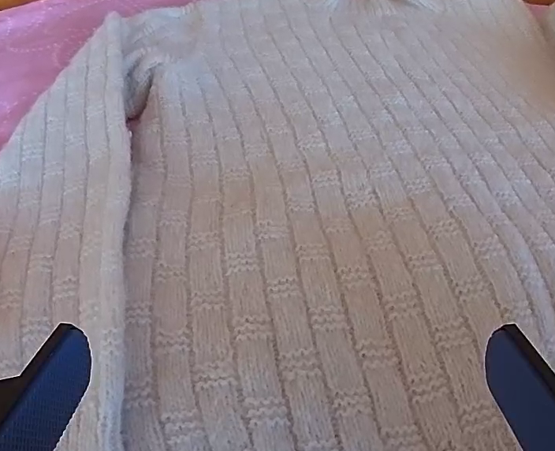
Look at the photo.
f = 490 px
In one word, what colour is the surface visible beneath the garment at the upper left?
Pink

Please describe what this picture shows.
The picture shows a light-coloured, ribbed knitted sweater laid out flat, with two dark gripper fingers visible at the lower edges.

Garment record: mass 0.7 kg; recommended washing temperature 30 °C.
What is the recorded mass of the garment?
The recorded mass of the garment is 0.7 kg.

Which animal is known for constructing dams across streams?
The beaver is known for constructing dams across streams.

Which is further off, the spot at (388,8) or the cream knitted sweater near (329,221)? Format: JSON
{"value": "spot at (388,8)"}

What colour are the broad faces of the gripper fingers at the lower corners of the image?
They are dark blue.

